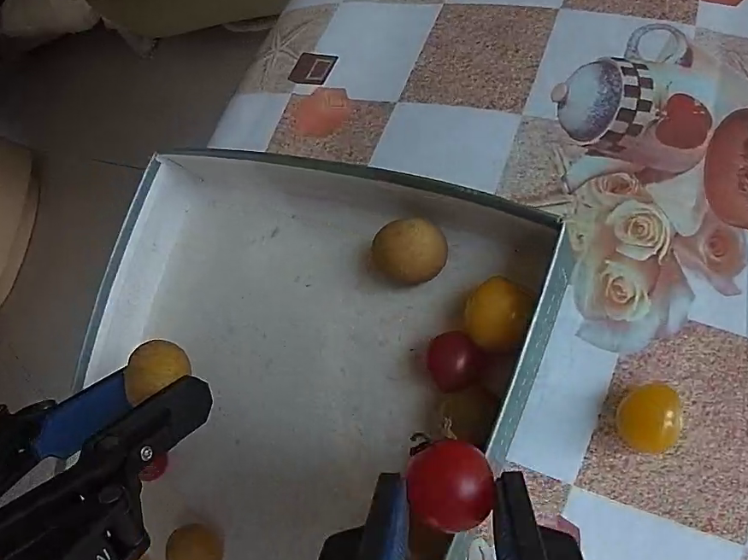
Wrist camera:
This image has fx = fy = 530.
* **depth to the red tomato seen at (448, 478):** 12 centimetres
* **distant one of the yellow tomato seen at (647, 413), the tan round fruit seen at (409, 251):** The tan round fruit
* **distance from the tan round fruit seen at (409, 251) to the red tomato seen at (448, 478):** 9 centimetres
